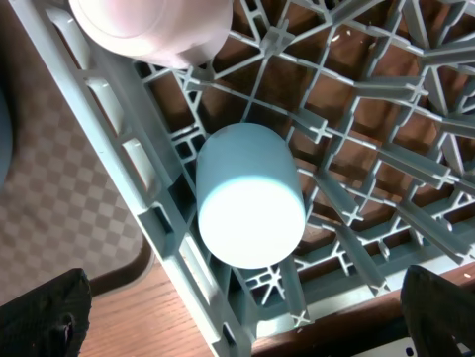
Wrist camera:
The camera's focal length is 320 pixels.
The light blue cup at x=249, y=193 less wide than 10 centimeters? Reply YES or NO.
YES
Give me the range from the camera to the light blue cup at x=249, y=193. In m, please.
0.165
